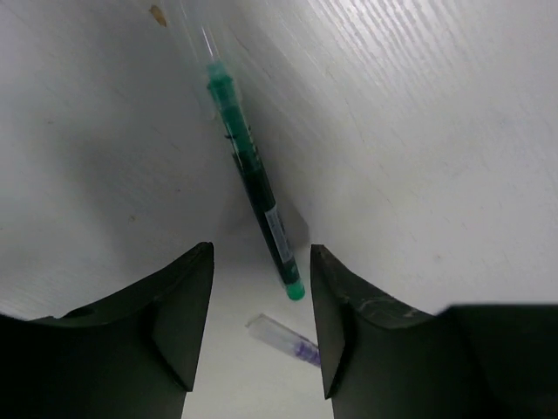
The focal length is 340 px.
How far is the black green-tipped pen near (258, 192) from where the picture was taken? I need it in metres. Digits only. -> 0.132
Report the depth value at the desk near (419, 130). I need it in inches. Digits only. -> 5.1
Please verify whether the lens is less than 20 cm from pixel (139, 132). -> yes
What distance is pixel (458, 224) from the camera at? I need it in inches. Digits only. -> 6.2
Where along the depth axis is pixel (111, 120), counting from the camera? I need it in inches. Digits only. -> 4.7
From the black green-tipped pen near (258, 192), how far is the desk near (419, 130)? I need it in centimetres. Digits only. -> 6.6
